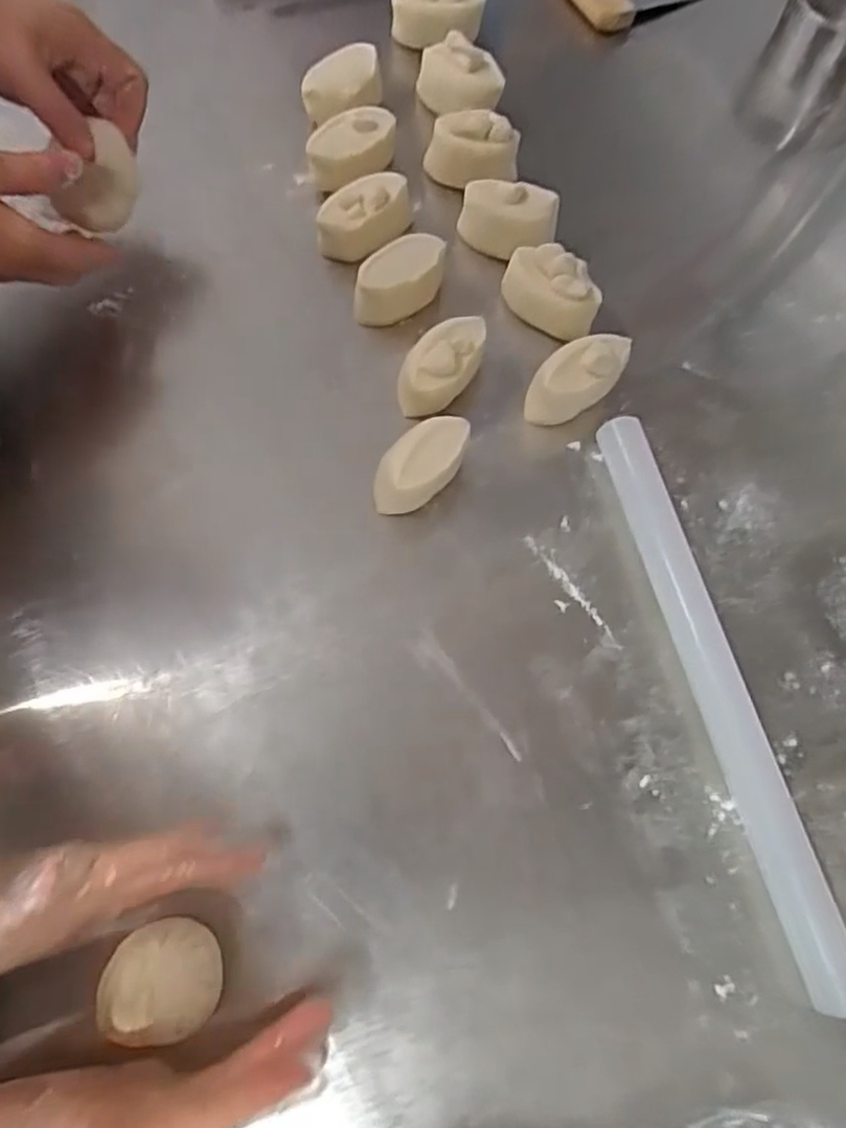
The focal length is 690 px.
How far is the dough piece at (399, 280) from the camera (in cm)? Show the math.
Edges: (353, 307), (446, 253)
Real size ≈ 7.1 cm
Apparent size = √((446 - 353)² + (307 - 253)²) = 108 px
Depth = focal length · real size / apparent size = 690 · 7.1 / 108 = 45.4 cm
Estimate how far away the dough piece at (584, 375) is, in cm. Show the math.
Edges: (527, 422), (624, 336)
Real size ≈ 8.1 cm
Apparent size = √((624 - 527)² + (422 - 336)²) = 130 px
Depth = focal length · real size / apparent size = 690 · 8.1 / 130 = 43.0 cm
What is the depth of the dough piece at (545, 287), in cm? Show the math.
Edges: (507, 265), (597, 314)
Real size ≈ 6.7 cm
Apparent size = √((597 - 507)² + (314 - 265)²) = 102 px
Depth = focal length · real size / apparent size = 690 · 6.7 / 102 = 45.3 cm
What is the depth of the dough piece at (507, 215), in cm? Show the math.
Edges: (457, 220), (558, 220)
Real size ≈ 6.9 cm
Apparent size = 558 - 457 = 101 px
Depth = focal length · real size / apparent size = 690 · 6.9 / 101 = 47.1 cm
